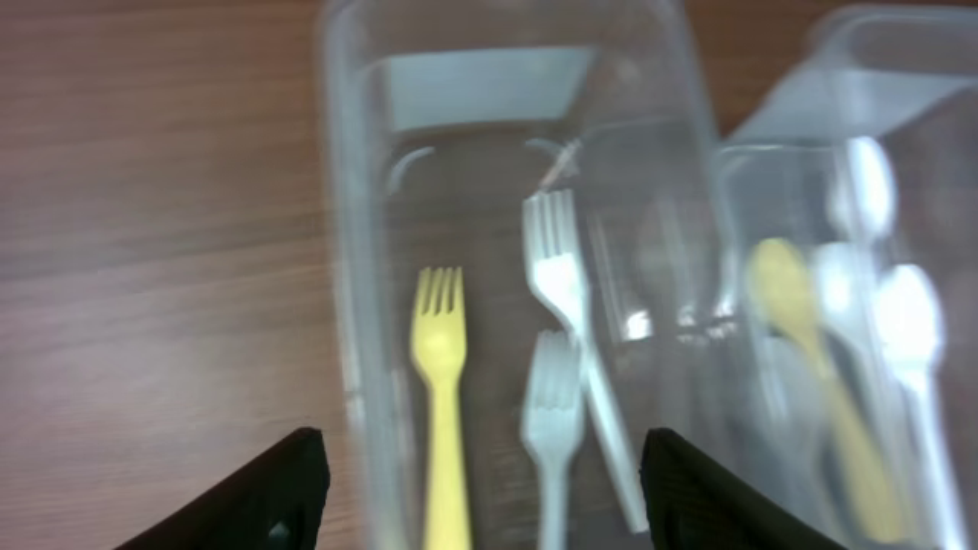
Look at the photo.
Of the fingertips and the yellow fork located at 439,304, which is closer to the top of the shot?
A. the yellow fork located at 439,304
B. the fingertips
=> A
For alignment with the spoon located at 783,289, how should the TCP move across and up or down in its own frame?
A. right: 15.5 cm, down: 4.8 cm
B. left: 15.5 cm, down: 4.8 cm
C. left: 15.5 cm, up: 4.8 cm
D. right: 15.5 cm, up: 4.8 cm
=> A
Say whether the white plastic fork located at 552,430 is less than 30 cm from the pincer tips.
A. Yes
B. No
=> A
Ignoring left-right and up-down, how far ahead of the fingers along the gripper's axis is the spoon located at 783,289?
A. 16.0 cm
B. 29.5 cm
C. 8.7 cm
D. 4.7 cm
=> A
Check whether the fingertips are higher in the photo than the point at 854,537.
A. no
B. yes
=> B
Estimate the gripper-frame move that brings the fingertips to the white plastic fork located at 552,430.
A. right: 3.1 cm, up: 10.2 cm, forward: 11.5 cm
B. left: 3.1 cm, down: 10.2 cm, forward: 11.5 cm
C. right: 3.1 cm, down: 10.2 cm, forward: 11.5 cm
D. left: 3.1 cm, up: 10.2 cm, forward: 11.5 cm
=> C
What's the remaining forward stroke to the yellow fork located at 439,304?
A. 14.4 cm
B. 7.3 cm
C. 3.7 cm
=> A
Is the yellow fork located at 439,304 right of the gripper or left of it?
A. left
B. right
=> A
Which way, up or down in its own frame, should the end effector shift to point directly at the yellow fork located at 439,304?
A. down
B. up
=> A
